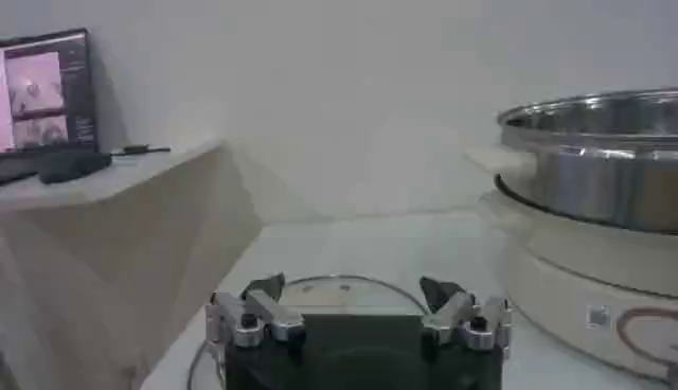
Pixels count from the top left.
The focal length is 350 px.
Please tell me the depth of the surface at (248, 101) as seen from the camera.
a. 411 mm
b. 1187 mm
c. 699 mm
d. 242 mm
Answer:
c. 699 mm
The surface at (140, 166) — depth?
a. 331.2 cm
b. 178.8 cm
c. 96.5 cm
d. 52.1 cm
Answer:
d. 52.1 cm
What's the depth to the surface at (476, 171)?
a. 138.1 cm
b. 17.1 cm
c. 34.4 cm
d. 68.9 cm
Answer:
d. 68.9 cm
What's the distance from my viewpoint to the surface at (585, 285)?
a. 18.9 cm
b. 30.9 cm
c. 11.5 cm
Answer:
b. 30.9 cm
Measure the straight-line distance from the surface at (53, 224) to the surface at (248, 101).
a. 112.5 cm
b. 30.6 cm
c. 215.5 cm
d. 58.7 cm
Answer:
d. 58.7 cm
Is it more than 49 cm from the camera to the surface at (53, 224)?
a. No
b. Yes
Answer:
b. Yes
